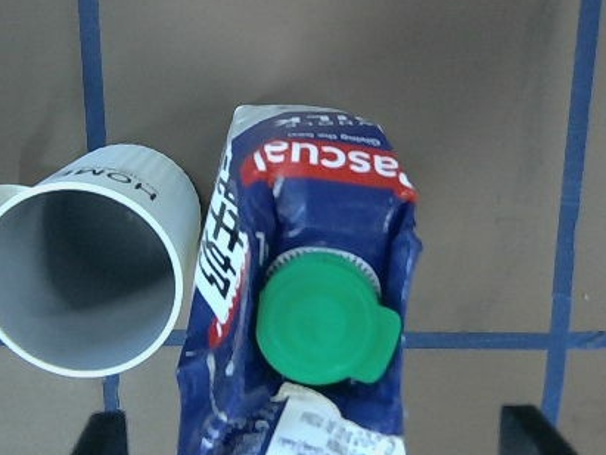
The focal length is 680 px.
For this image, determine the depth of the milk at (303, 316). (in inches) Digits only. 6.6
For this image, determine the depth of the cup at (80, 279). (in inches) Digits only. 13.5
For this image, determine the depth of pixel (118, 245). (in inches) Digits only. 14.1
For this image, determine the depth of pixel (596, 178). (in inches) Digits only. 13.9
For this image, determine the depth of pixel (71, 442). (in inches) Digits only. 15.7
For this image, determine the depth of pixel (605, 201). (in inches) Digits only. 14.0
